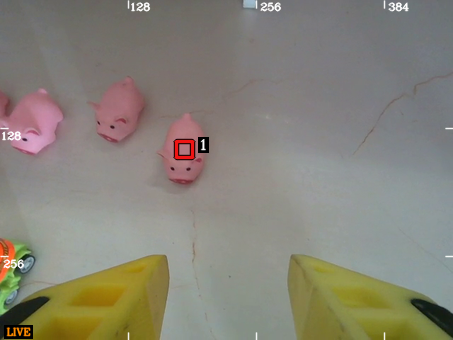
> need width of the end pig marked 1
3.0 cm
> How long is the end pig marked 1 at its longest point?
4.5 cm
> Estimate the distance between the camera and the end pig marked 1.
19.5 cm
